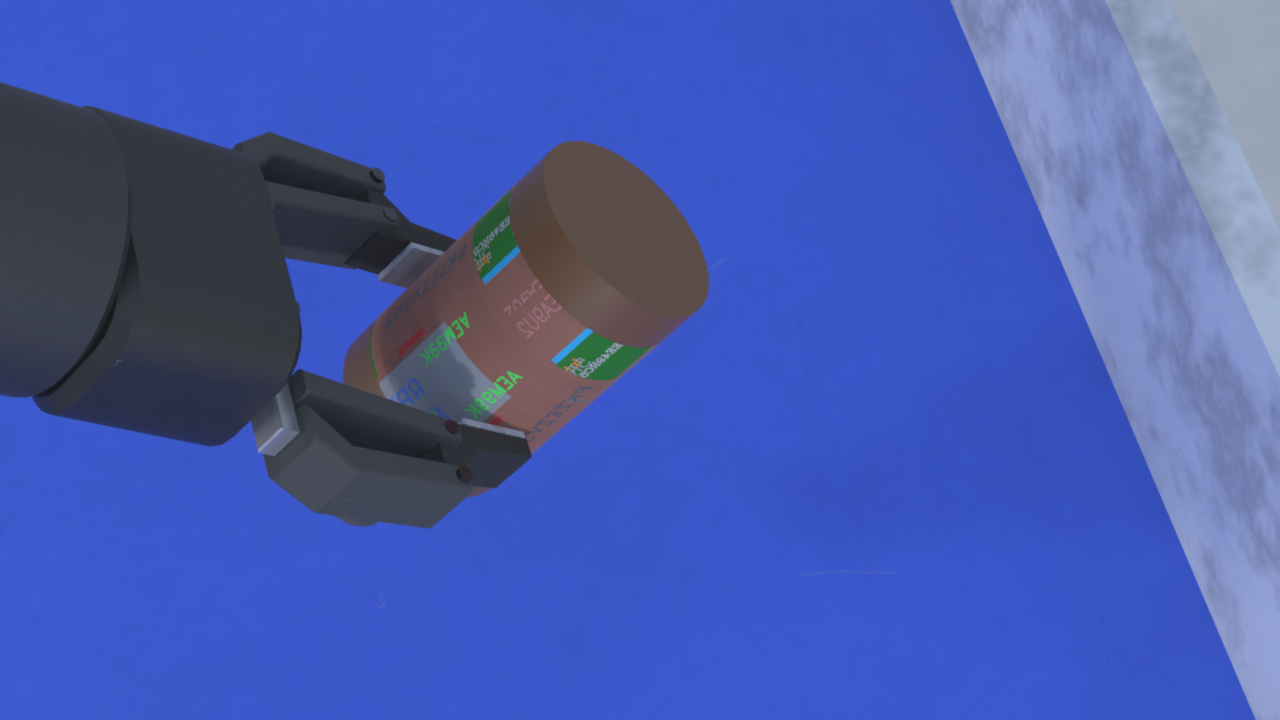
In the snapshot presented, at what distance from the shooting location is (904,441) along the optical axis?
80.1 centimetres

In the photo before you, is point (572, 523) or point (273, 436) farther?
point (572, 523)

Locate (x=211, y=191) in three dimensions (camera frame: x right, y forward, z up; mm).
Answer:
(-109, 574, 43)

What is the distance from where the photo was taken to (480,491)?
659 millimetres

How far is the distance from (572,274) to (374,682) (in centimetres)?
22.0

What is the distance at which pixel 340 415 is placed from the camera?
0.587 m

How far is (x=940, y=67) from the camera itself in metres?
0.874

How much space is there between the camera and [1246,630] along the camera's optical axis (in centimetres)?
74.2

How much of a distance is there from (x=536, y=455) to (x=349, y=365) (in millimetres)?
157

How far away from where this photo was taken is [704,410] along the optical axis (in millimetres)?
806

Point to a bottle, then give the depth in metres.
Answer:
(539, 300), 0.605 metres

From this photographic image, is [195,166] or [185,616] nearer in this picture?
[195,166]

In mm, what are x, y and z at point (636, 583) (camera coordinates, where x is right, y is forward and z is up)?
(-1, 776, -77)

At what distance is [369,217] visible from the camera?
640 mm

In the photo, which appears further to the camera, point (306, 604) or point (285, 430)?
point (306, 604)

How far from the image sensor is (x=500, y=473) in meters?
0.632

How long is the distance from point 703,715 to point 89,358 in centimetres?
28.9

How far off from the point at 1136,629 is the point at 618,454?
0.618 feet
